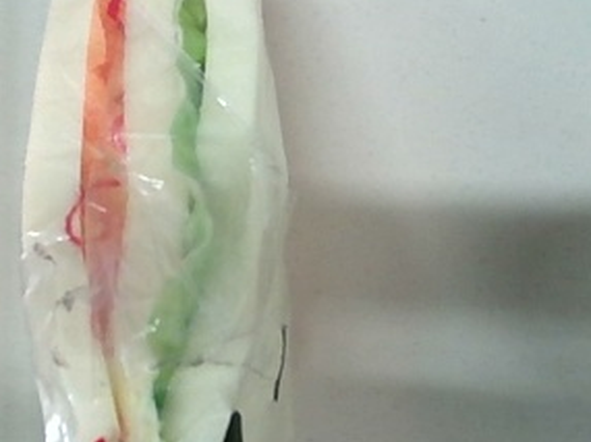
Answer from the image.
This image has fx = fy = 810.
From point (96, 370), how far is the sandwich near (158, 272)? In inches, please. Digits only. 0.7
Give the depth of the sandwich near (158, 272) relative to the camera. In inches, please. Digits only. 5.3
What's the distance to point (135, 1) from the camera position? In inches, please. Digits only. 5.9
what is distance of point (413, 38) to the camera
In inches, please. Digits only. 9.1
